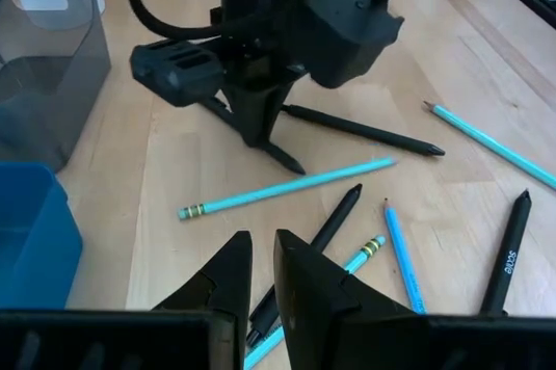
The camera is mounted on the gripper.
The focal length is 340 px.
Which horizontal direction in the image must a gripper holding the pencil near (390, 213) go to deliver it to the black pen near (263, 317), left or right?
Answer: left
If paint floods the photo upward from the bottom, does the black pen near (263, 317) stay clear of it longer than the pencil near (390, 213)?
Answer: no
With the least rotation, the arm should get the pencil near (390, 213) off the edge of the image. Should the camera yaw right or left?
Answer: left
